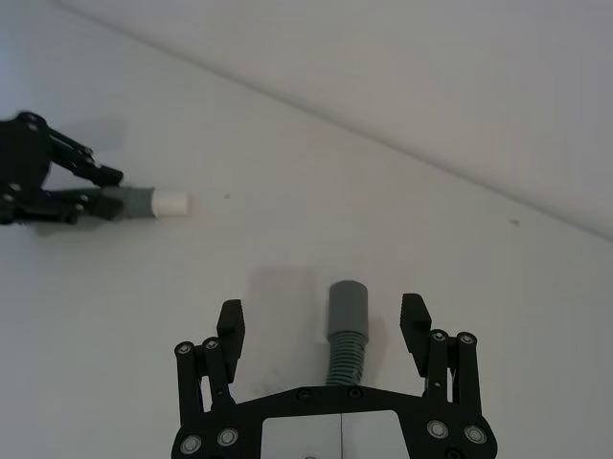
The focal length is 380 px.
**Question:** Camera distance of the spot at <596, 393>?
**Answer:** 10.0 inches or so.

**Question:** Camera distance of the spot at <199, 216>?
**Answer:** 12.1 inches or so.

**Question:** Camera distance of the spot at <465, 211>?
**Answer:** 13.8 inches or so.

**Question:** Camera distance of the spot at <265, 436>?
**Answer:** 3.9 inches or so.

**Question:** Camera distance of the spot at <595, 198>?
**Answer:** 13.9 inches or so.

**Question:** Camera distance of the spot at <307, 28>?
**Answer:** 14.7 inches or so.

